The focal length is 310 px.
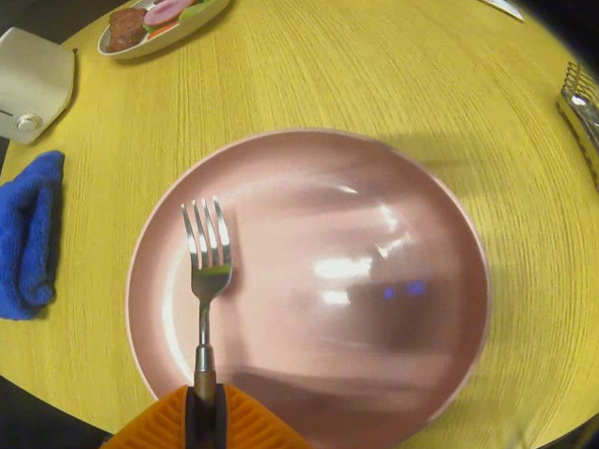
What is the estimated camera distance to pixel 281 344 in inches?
6.08

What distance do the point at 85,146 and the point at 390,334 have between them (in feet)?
1.076

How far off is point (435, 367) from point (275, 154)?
0.150 metres

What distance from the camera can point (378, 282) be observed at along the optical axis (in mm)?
150

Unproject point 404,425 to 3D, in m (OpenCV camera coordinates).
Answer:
(0.060, 0.102, 0.111)

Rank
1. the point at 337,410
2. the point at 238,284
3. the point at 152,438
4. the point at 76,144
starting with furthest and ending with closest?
the point at 76,144, the point at 238,284, the point at 337,410, the point at 152,438

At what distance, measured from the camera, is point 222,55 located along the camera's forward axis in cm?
23.8

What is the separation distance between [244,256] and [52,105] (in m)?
0.336

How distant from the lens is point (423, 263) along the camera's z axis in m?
0.144

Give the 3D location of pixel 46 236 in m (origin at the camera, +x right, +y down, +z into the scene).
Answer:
(-0.222, 0.004, 0.208)

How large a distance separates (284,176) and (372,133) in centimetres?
6.5

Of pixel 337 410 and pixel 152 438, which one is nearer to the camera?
pixel 152 438

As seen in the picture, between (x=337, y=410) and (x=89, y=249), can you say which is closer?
(x=337, y=410)

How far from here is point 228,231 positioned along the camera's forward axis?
0.576ft

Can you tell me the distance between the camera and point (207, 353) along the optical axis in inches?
4.93

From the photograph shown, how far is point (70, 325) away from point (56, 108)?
0.304 meters

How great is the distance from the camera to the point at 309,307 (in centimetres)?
15.7

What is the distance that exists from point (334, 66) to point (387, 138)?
83 millimetres

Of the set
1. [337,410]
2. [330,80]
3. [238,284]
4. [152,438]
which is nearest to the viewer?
[152,438]

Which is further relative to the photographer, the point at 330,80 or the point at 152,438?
the point at 330,80

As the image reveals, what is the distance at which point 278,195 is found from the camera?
17.4cm

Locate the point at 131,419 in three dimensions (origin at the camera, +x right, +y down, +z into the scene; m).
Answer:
(-0.119, 0.171, 0.163)

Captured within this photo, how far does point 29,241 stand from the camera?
19.6 centimetres
